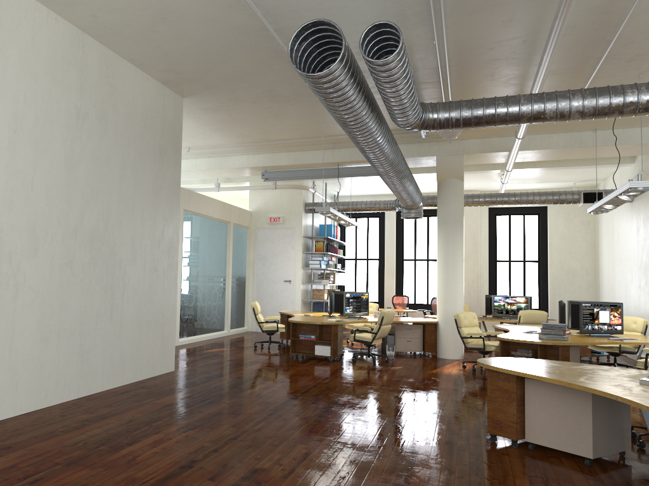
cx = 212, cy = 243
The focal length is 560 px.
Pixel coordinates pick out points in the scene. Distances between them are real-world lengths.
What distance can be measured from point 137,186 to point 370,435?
14.7 feet

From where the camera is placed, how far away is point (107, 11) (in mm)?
6286

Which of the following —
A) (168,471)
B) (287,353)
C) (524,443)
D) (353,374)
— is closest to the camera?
(168,471)

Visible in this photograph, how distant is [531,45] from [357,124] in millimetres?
2432

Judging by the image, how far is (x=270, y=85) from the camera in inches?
336

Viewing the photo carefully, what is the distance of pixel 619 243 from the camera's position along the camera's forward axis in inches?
533

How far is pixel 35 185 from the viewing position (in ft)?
20.0

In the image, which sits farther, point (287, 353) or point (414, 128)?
point (287, 353)

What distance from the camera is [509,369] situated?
16.6 feet

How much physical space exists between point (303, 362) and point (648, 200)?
7.89 m

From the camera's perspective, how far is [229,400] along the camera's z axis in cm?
688

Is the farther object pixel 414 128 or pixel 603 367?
pixel 414 128

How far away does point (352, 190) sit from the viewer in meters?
17.8

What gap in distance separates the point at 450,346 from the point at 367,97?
7173mm

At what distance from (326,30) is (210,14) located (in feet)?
5.34

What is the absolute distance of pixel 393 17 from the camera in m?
6.24

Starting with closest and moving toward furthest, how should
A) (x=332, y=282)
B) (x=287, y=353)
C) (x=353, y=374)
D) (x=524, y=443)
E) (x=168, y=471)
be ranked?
1. (x=168, y=471)
2. (x=524, y=443)
3. (x=353, y=374)
4. (x=287, y=353)
5. (x=332, y=282)

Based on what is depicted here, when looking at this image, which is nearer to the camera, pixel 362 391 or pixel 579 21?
pixel 579 21

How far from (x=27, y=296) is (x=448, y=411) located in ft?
16.4

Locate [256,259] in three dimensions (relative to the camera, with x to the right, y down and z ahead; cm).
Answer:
(129, 49, 1643)

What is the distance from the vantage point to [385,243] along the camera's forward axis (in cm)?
1850

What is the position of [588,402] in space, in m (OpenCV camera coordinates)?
(3.17, 1.35, 4.73)

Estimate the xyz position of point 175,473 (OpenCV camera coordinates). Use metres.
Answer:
(-0.28, 1.74, 4.25)
